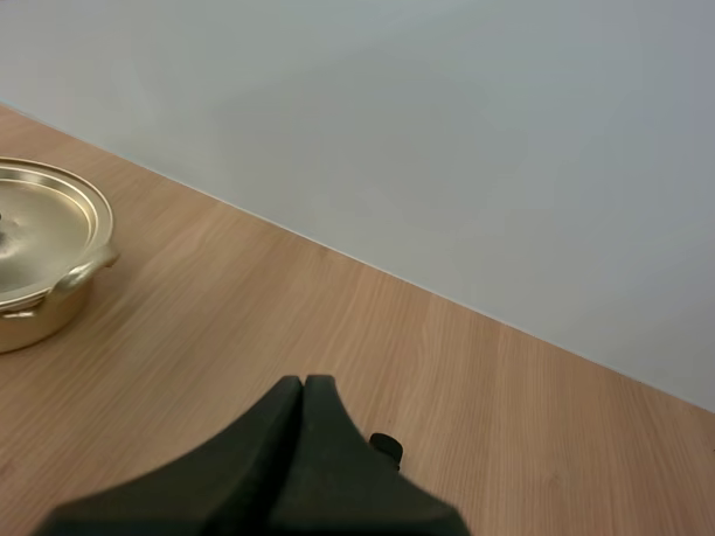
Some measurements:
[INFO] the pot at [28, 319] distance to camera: 0.302 meters
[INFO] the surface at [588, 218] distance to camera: 0.411 meters
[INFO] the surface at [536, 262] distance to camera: 0.453 meters
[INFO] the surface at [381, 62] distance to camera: 0.386 meters
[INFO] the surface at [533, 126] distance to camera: 0.379 meters
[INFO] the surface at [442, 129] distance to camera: 0.403 meters
